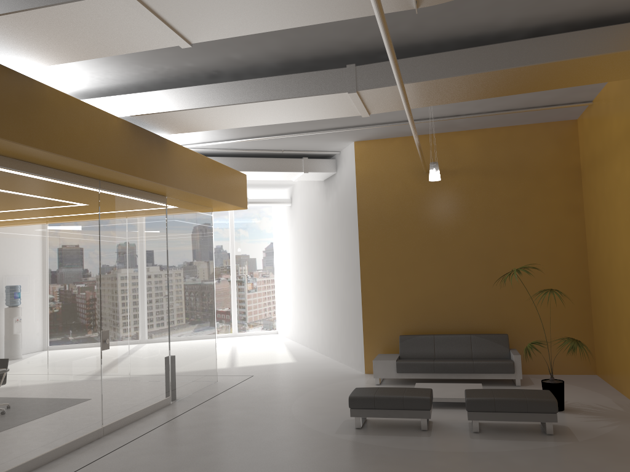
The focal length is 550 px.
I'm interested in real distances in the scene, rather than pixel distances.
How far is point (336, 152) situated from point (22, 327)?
24.0ft

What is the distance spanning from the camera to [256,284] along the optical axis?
1807 centimetres

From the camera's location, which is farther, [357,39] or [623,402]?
[623,402]

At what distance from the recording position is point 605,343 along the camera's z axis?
8766 millimetres

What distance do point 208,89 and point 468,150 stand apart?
17.8 ft

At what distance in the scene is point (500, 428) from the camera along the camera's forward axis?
21.5ft

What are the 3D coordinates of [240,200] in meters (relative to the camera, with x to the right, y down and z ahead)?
(-1.44, -0.70, 10.54)

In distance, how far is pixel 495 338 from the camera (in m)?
9.49

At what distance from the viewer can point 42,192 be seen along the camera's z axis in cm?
612

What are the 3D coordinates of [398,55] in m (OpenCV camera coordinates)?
(0.99, -2.16, 6.49)

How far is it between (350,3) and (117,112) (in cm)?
385

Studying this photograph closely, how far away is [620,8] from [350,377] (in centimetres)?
714

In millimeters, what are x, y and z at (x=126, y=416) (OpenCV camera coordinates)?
(-2559, 2459, 7404)

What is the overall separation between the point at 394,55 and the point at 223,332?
14319 mm

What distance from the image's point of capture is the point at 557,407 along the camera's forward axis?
6.16m

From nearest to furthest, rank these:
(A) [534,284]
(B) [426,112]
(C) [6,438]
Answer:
(C) [6,438]
(B) [426,112]
(A) [534,284]

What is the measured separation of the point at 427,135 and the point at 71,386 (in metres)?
7.36

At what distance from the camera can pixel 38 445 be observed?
231 inches

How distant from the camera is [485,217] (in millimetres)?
10019

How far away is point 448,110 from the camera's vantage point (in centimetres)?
889

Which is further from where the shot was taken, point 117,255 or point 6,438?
point 117,255

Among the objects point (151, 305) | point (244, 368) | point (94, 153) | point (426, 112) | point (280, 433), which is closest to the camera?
point (94, 153)
